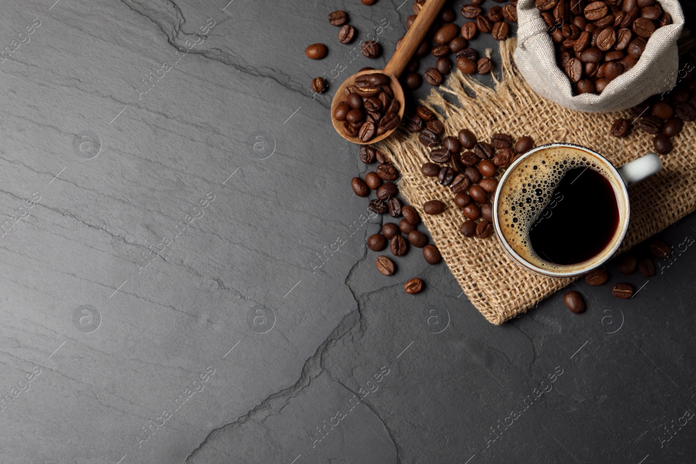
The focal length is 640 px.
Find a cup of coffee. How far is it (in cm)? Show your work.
Location: (565, 207)
Opposite edges: (500, 239), (661, 161)
Apparent span = √((661 - 500)² + (239 - 161)²) = 179 px
True span ≈ 10.4 cm
Distance from the camera = focal length · true span / apparent span = 640 · 10.4 / 179 = 37.2 cm
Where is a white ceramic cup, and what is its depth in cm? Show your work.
Location: (621, 196)
Opposite edges: (508, 255), (658, 158)
Apparent span = √((658 - 508)² + (255 - 158)²) = 179 px
True span ≈ 10.0 cm
Distance from the camera = focal length · true span / apparent span = 640 · 10.0 / 179 = 35.8 cm
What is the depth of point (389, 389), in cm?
44.3
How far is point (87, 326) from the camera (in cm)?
45.4
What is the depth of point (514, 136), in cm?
41.2
